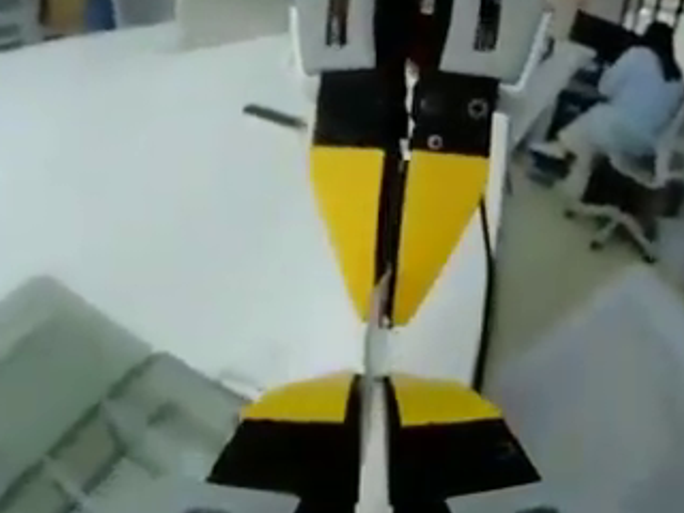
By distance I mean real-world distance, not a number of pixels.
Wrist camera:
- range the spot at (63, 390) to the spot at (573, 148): 119.9 inches.
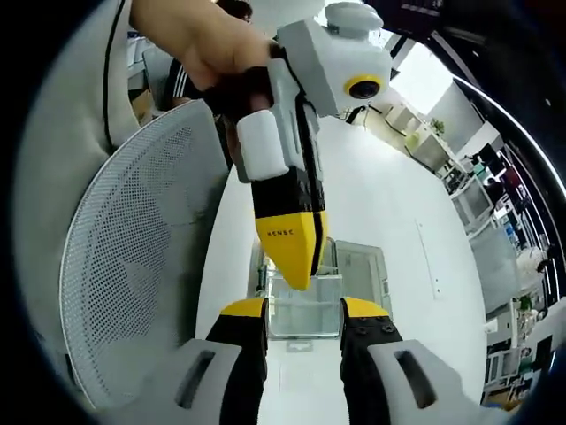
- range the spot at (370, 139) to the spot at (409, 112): 165.7 inches.
